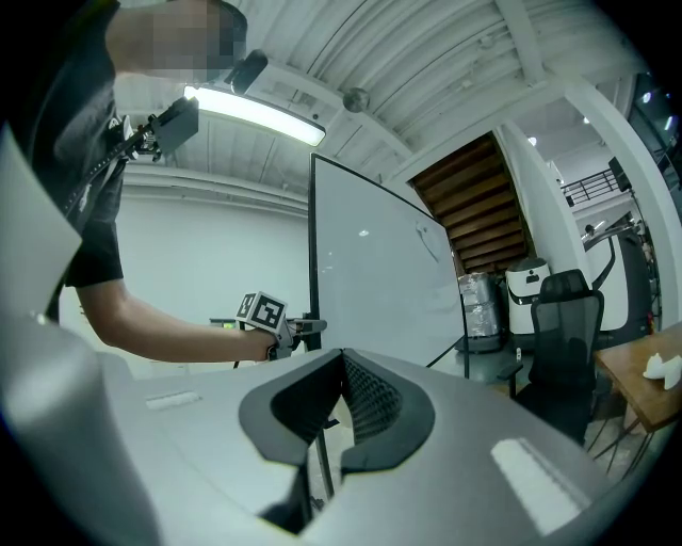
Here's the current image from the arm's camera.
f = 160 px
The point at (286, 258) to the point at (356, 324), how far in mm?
1896 mm
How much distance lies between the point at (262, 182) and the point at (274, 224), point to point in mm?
602 mm
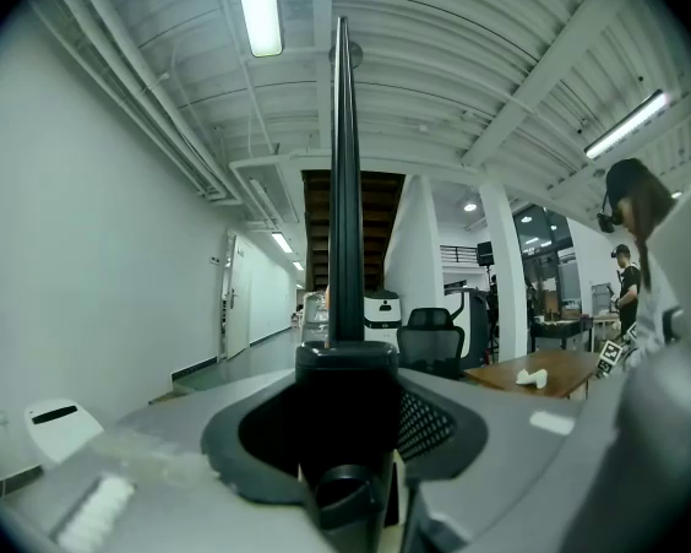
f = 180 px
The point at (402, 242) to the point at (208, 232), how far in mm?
2663 mm
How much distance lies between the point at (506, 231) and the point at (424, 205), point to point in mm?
944 mm
